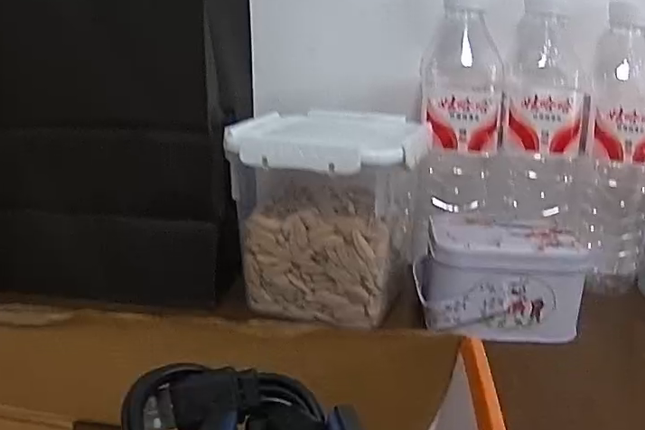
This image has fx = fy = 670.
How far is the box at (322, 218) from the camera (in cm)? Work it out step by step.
Actual size ≈ 11.3 cm
Endpoints: (238, 214), (411, 223)
Apparent size = √((411 − 238)² + (223 − 214)²) = 173 px
Depth = focal length × actual size ÷ apparent size = 670 × 11.3 ÷ 173 = 43.8 cm
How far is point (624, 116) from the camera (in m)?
0.433
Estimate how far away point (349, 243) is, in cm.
41.6
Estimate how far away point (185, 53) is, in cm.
41.4
